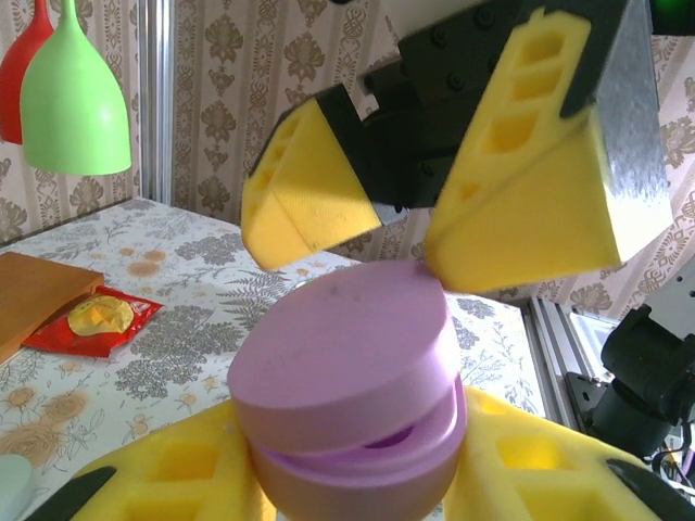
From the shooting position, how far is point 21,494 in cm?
27.8

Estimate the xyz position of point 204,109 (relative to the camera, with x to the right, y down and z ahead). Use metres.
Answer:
(-0.261, -0.271, 0.749)

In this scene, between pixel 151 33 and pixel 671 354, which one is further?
pixel 151 33

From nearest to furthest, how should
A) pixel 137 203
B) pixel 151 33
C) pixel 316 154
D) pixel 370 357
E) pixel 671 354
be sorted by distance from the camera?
pixel 370 357
pixel 316 154
pixel 671 354
pixel 151 33
pixel 137 203

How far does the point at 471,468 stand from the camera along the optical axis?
0.062 metres

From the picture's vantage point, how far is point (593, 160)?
0.241 feet

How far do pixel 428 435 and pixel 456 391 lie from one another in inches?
0.52

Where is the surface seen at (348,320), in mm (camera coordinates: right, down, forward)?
(-1, 11, 75)

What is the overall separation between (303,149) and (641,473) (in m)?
0.132

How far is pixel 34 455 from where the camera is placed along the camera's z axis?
315 mm

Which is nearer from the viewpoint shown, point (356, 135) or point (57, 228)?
point (356, 135)

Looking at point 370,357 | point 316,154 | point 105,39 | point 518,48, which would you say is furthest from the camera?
point 105,39

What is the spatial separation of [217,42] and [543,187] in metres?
0.760

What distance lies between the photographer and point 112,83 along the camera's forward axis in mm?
364

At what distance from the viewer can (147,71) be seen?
28.05 inches

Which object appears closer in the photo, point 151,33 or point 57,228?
point 57,228

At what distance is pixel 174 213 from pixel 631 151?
2.497 ft

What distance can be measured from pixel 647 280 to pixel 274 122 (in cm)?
67.0

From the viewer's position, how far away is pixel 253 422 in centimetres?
6.2

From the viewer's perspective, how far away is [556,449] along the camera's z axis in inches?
2.54

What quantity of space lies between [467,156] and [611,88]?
0.027 meters

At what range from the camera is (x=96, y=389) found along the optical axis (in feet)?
1.243

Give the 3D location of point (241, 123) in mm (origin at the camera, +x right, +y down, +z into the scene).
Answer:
(-193, -243, 742)
